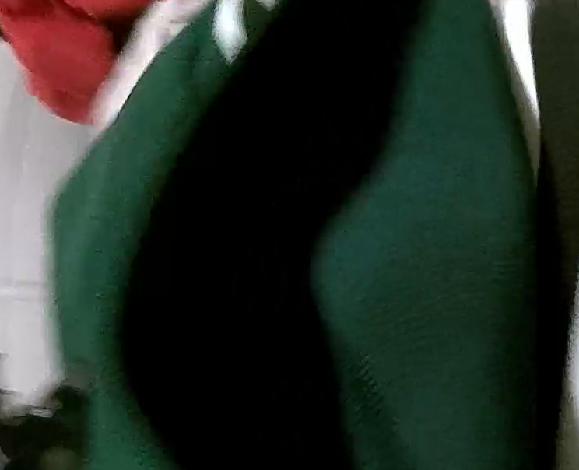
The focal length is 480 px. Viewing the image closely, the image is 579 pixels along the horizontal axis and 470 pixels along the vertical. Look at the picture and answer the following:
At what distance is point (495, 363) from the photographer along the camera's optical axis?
0.253ft

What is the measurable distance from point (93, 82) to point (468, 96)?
1037 mm

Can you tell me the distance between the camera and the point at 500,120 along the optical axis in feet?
0.296

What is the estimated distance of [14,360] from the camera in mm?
1314

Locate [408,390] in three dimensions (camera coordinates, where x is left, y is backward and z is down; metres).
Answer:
(-0.021, -0.082, 0.028)

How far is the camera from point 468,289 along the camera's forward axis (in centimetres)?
8.2

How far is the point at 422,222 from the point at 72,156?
1701 mm

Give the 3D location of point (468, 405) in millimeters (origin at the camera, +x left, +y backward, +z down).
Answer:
(-31, -76, 30)

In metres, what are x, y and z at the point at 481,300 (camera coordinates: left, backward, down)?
(-0.034, -0.080, 0.011)

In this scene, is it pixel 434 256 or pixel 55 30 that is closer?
pixel 434 256

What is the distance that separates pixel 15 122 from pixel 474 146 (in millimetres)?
1736

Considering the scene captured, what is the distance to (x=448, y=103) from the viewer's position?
0.316ft

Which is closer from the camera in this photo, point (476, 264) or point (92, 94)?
point (476, 264)

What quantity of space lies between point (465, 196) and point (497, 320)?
2.5 centimetres

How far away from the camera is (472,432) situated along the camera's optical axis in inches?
2.92

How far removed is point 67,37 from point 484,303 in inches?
38.07

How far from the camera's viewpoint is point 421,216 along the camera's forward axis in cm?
9.0

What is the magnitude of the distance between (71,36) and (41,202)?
812 millimetres

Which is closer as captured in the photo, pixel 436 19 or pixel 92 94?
pixel 436 19

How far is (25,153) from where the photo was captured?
4.768 feet

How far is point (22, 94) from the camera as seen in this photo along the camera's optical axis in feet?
4.828
